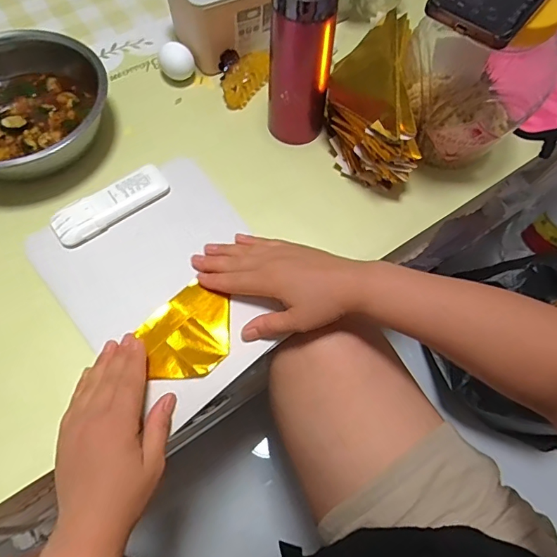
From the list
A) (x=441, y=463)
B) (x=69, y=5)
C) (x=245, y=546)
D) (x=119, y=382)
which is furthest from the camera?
(x=245, y=546)

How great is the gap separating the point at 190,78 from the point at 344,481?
51.9 centimetres

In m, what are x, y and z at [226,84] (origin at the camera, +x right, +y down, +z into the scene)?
(-0.066, -0.245, 0.547)

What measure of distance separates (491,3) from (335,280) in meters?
0.264

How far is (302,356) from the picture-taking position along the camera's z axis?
44.2 centimetres

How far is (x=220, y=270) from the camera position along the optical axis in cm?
44.2

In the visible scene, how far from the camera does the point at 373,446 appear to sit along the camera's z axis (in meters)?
0.425

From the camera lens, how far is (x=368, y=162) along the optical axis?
476mm

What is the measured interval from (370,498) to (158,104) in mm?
509

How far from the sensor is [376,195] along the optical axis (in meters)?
0.507

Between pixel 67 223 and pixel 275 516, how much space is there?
655 mm

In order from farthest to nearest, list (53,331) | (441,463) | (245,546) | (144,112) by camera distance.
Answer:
(245,546) → (144,112) → (53,331) → (441,463)

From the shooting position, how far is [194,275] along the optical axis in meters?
0.456

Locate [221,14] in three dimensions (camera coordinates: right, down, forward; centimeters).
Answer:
(-6.8, -31.3, 50.9)

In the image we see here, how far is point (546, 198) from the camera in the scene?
882 millimetres

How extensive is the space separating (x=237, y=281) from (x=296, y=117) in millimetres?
217

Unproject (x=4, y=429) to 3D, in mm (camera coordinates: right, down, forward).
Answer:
(-262, 143, 436)

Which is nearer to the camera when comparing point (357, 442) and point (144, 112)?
point (357, 442)

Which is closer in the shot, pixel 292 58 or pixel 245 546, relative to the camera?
pixel 292 58

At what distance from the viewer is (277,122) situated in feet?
1.701

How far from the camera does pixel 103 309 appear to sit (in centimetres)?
43.8

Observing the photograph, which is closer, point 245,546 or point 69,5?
point 69,5

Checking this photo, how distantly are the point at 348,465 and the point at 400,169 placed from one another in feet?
0.994
